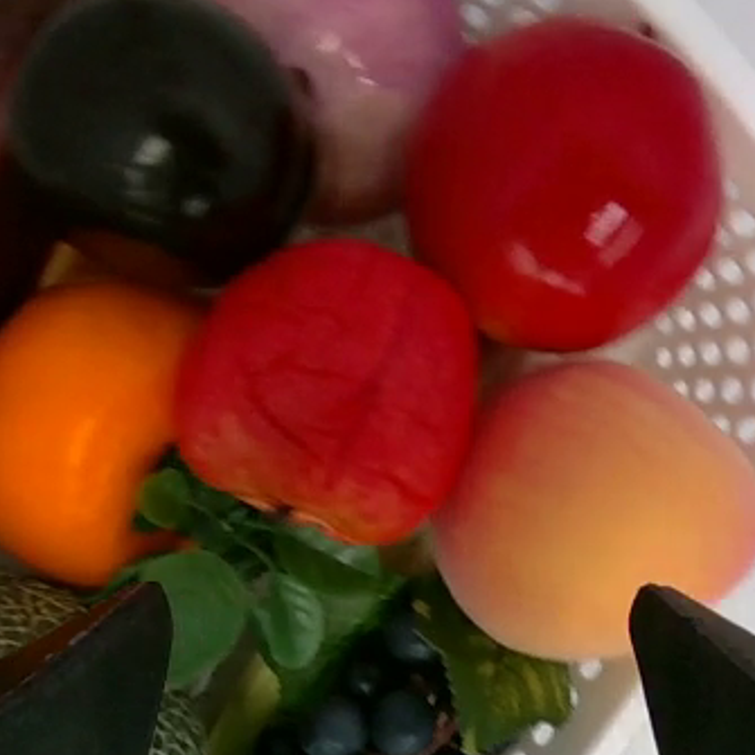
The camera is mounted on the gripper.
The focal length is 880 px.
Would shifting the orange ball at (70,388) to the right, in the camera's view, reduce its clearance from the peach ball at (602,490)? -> yes
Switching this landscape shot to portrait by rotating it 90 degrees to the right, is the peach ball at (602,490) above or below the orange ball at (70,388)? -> below
